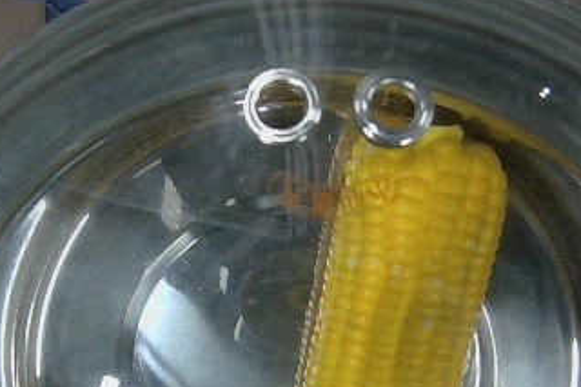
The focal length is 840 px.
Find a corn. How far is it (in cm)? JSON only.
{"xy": [405, 258], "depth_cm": 23.5}
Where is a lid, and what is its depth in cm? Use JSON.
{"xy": [71, 286], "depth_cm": 25.9}
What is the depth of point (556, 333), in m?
0.27
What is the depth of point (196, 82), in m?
0.20
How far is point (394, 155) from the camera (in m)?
0.23
